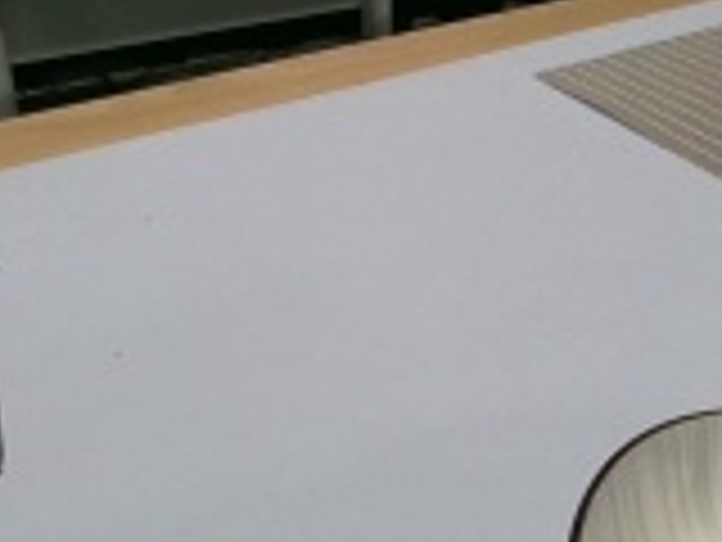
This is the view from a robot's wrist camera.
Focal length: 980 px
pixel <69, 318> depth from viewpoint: 13.9 inches
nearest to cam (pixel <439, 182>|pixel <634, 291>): Pixel <634, 291>
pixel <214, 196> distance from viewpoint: 16.7 inches
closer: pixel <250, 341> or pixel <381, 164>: Pixel <250, 341>
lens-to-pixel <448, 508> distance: 10.9 inches
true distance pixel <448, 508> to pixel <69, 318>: 6.2 inches
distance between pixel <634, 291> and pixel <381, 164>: 5.3 inches
